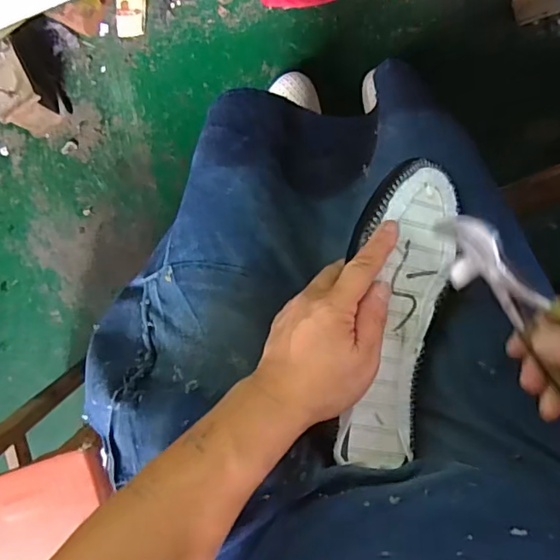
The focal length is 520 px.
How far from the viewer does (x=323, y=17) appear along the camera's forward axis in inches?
39.48

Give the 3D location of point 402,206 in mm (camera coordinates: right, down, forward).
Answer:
(95, -57, 405)

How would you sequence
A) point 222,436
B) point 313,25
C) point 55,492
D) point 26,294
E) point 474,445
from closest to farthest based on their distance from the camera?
point 222,436, point 474,445, point 55,492, point 313,25, point 26,294

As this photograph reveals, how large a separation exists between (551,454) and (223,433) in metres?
0.238

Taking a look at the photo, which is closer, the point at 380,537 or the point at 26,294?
the point at 380,537

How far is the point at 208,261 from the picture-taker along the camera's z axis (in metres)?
0.475

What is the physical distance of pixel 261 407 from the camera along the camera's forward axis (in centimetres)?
35.5

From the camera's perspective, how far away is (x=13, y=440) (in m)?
0.845

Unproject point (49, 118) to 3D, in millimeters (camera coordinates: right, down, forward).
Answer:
(-478, -335, 1073)

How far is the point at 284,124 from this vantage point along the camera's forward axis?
0.569 meters

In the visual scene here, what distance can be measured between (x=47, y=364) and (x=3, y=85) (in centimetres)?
56.4

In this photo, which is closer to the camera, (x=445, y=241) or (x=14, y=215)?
(x=445, y=241)

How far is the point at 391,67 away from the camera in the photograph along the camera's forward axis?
492mm

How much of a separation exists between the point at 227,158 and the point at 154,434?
265 millimetres

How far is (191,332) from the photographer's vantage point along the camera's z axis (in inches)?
18.19

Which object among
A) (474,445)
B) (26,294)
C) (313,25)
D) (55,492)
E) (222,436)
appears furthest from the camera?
(26,294)

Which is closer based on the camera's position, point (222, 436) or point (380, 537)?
point (380, 537)

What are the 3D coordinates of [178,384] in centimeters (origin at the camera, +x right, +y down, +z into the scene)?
(-8.7, 8.9, 45.0)

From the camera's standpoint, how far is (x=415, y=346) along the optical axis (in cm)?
40.6

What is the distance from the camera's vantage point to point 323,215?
54.5 cm

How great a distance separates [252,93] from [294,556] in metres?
0.446

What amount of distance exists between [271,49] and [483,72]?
0.412 metres

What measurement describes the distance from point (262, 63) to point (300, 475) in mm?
858
